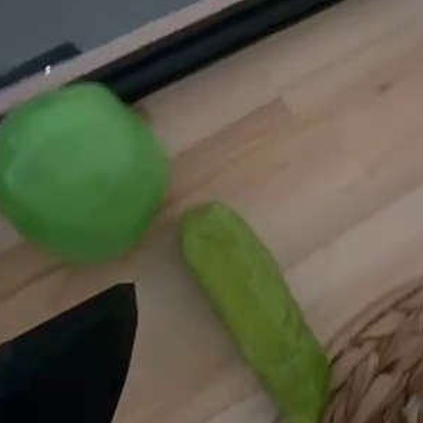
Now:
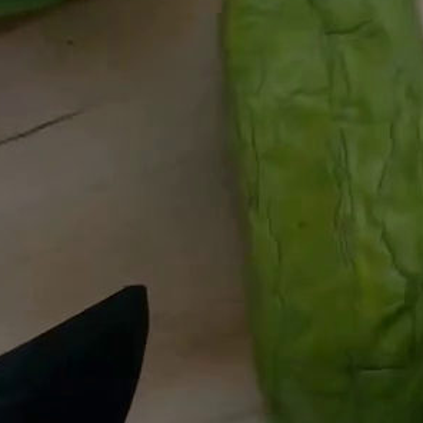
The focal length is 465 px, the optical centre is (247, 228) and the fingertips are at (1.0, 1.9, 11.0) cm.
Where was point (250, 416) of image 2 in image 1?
[252, 394]
